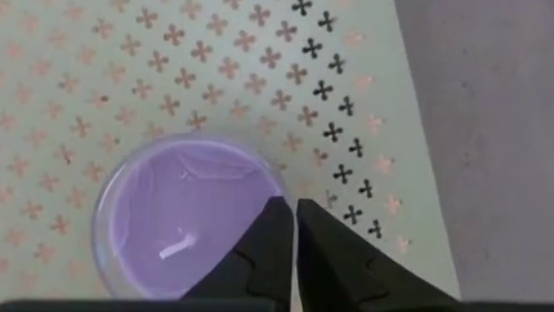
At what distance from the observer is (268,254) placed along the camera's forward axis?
0.074m

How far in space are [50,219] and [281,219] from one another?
3.69 inches

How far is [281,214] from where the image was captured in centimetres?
9.3

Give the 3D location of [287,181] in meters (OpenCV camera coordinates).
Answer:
(0.004, 0.009, 0.151)

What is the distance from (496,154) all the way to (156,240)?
1224mm

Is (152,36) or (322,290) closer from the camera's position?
(322,290)

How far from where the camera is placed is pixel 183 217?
13.3 centimetres

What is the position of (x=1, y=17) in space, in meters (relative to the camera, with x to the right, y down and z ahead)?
(-0.094, -0.047, 0.136)

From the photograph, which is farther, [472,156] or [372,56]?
[472,156]

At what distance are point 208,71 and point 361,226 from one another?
78mm

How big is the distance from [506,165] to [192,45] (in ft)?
4.043

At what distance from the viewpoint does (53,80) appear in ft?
0.454

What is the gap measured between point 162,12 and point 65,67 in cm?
3.9

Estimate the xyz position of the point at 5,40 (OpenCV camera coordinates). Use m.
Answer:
(-0.093, -0.039, 0.136)

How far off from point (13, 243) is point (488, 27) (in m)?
1.253

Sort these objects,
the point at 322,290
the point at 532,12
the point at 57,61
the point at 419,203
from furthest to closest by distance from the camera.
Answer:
the point at 532,12 > the point at 419,203 > the point at 57,61 > the point at 322,290

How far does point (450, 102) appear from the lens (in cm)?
114.0

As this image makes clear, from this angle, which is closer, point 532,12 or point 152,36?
point 152,36

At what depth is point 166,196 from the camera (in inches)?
5.23

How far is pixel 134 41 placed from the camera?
0.141 m

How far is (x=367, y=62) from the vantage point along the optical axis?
15.3cm

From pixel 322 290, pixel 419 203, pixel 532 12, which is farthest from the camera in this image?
pixel 532 12

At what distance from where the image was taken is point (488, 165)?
1175mm
